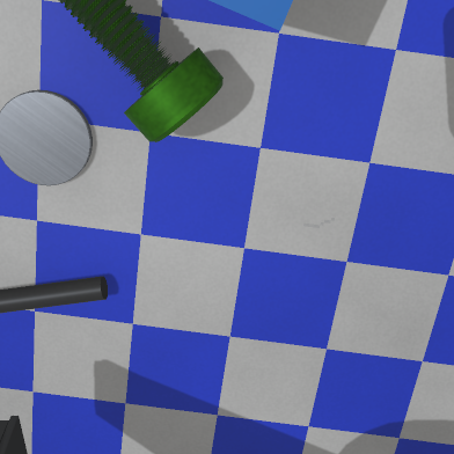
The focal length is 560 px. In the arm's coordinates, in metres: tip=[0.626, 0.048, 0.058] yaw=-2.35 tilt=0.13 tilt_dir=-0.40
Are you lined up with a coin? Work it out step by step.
Coin: at (43, 137)
Spot straight below the gripper: (256, 373)
Offset right in the image ~ -0.046 m
Offset up in the image ~ 0.061 m
Image right, in the arm's axes = (cos(yaw), sin(yaw)) = (cos(-2.35), sin(-2.35)) = (-0.703, -0.711)
Image up, in the arm's axes = (-sin(yaw), cos(yaw)) = (0.711, -0.703)
Move = offset right * image right + offset up * image up = -0.046 * (-0.703, -0.711) + 0.061 * (0.711, -0.703) = (0.076, -0.010) m
Goal = tip + move = (0.626, 0.048) + (0.076, -0.010) = (0.702, 0.038) m
Distance to move = sqrt(0.076**2 + (-0.010)**2) = 0.077 m
Lined up (within 0.02 m)? 0.077 >= 0.02, so no
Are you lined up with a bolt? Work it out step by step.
Bolt: at (134, 49)
Spot straight below the gripper: (256, 373)
Offset right in the image ~ -0.024 m
Offset up in the image ~ 0.079 m
Image right, in the arm's axes = (cos(yaw), sin(yaw)) = (cos(-2.35), sin(-2.35)) = (-0.703, -0.711)
Image up, in the arm's axes = (-sin(yaw), cos(yaw)) = (0.711, -0.703)
Move = offset right * image right + offset up * image up = -0.024 * (-0.703, -0.711) + 0.079 * (0.711, -0.703) = (0.073, -0.038) m
Goal = tip + move = (0.626, 0.048) + (0.073, -0.038) = (0.699, 0.010) m
Distance to move = sqrt(0.073**2 + (-0.038)**2) = 0.082 m
Lined up (within 0.02 m)? 0.082 >= 0.02, so no
